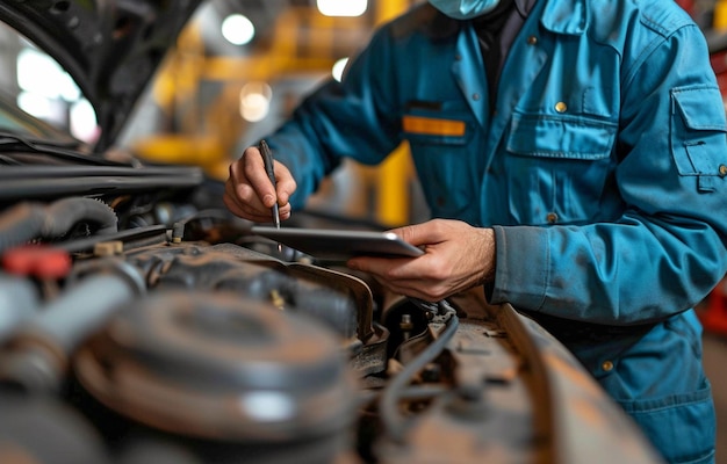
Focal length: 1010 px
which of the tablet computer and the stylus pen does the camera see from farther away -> the stylus pen
